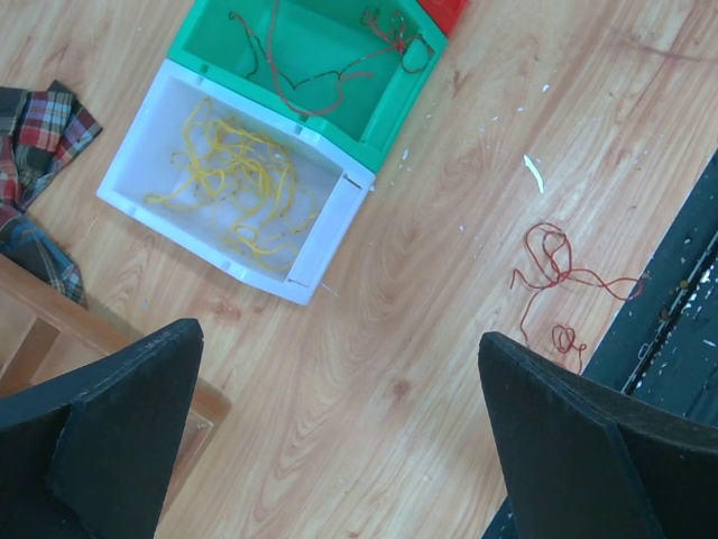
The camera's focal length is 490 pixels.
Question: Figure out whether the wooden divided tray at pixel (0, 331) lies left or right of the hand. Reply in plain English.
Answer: Relative to the gripper, the wooden divided tray at pixel (0, 331) is on the left.

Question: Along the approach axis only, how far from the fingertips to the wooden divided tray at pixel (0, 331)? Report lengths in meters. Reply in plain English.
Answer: The forward distance from the fingertips along the tool axis to the wooden divided tray at pixel (0, 331) is 0.157 meters.

